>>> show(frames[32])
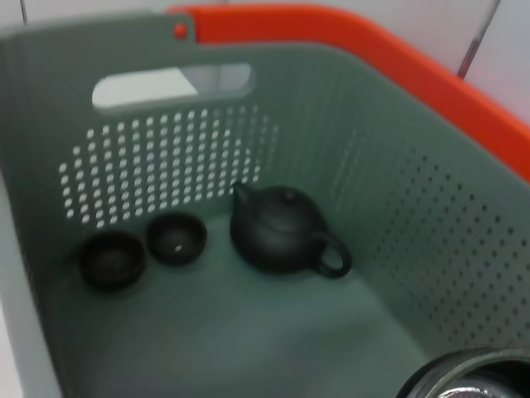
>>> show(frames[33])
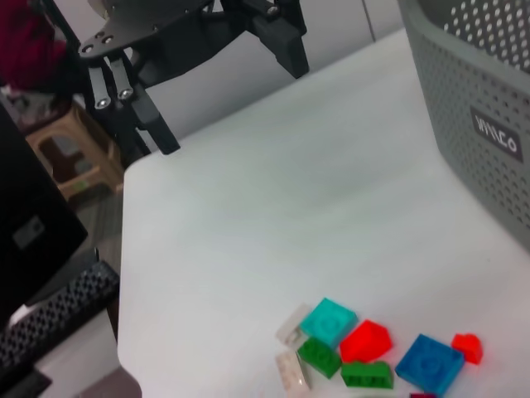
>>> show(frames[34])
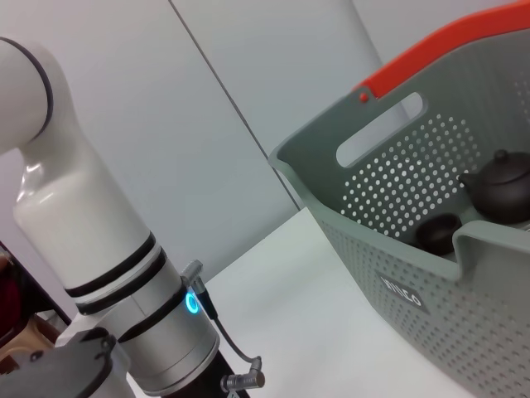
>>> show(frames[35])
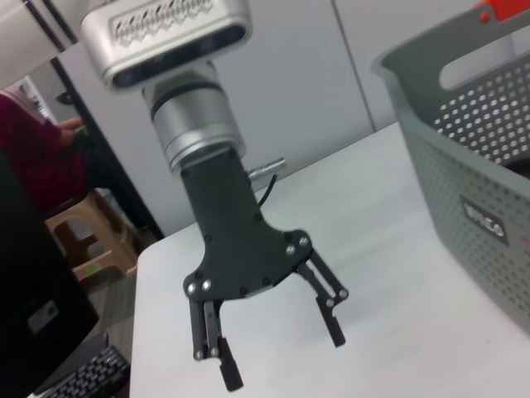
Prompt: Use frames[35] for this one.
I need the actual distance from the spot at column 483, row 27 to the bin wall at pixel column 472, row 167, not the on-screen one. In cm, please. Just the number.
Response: 22.4

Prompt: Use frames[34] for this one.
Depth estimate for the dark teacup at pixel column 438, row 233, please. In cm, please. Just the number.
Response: 52.1

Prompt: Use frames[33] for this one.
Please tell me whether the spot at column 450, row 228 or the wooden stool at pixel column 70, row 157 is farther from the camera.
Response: wooden stool at pixel column 70, row 157

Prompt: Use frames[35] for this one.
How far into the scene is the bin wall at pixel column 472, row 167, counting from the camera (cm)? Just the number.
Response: 30.6

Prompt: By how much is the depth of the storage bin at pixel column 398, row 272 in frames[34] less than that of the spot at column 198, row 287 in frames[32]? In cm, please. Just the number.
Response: 5.9

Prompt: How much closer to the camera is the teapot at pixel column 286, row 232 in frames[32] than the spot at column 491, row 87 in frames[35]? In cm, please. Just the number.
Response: 10.5

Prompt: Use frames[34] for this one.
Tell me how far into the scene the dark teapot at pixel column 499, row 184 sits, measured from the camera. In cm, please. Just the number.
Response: 48.9

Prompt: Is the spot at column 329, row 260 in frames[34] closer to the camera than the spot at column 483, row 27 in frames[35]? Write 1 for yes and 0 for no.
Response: 0

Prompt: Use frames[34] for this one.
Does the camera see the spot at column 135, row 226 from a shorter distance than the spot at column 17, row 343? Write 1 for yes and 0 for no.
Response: 1

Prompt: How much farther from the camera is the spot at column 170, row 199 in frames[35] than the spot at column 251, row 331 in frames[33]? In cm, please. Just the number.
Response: 41.1

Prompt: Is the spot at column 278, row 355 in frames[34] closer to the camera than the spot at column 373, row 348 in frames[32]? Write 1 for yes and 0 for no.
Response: 0

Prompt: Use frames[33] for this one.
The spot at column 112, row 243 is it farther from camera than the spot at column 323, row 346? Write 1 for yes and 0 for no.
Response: 1

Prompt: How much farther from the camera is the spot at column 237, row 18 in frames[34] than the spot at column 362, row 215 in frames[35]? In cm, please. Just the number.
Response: 11.4

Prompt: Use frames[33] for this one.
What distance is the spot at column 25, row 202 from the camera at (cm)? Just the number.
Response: 75.2

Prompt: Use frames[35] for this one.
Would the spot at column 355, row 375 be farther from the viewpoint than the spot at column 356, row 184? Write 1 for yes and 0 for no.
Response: 0

